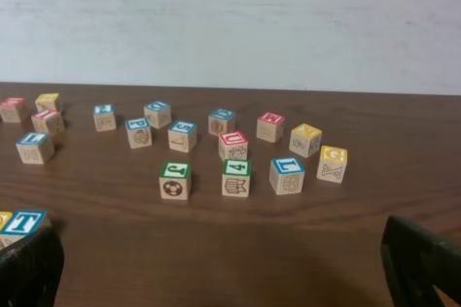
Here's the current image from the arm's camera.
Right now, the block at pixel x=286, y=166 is 0.27m from the gripper tips.
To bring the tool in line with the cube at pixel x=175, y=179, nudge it left.
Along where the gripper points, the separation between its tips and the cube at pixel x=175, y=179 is 0.22m.
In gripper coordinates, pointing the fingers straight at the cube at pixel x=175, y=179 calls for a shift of 0.04m left and 0.11m down.
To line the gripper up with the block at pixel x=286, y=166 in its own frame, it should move 0.08m right and 0.11m down.
